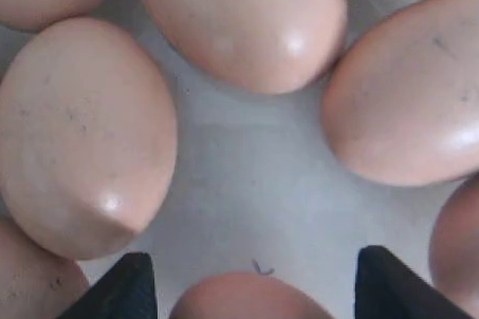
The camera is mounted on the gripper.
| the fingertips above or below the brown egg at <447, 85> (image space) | below |
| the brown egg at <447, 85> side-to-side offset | right by 39 mm |
